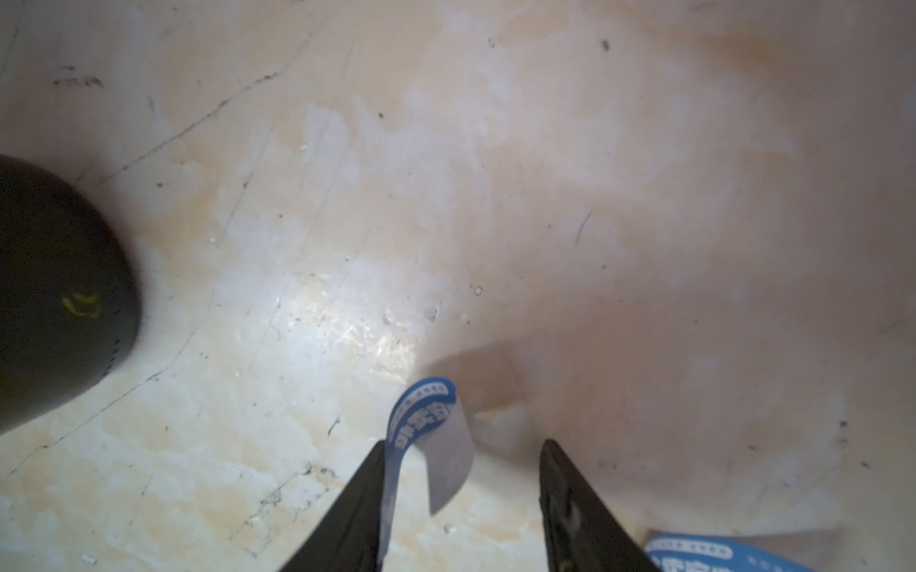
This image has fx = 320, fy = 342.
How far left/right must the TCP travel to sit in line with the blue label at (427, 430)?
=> Roughly 1.0cm left.
